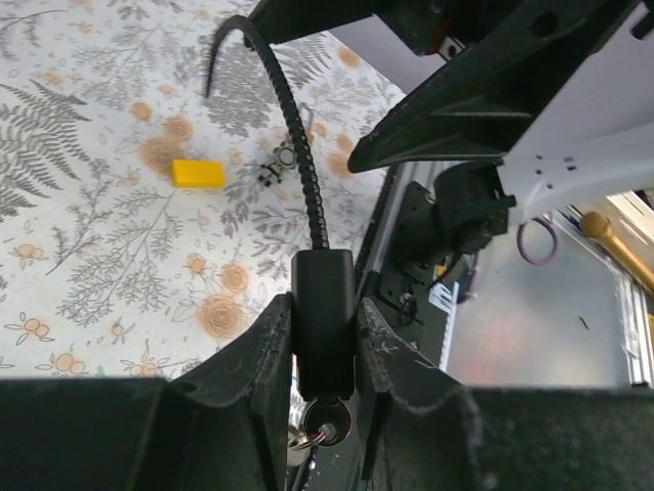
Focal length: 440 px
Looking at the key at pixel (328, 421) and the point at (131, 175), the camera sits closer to the key at pixel (328, 421).
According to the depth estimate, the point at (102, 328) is 349 mm from the camera.
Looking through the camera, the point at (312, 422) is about 121 mm away.
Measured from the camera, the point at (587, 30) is 148 mm away.
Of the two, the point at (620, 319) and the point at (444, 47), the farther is the point at (620, 319).
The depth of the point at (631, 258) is 829 mm.
